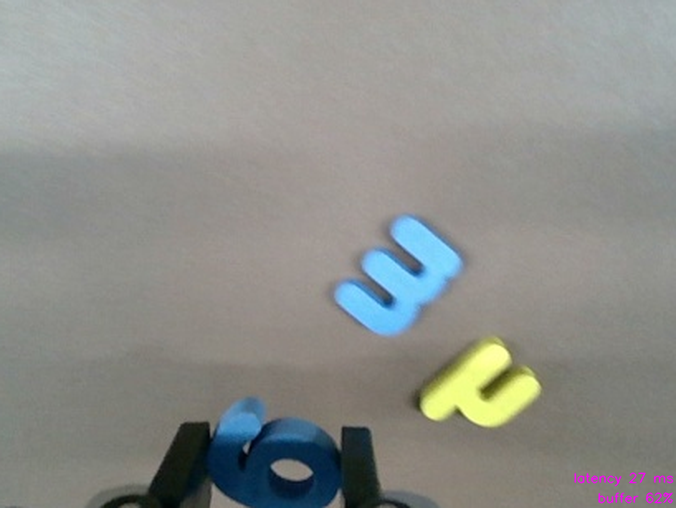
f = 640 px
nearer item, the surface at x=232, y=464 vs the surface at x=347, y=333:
the surface at x=232, y=464
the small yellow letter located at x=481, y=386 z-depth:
21 centimeters
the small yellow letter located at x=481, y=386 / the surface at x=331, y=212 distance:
8 centimeters
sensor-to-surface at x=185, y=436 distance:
15 centimeters
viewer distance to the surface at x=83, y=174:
21 centimeters
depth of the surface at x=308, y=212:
21 centimeters
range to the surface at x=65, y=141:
20 centimeters
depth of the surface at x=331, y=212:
20 centimeters
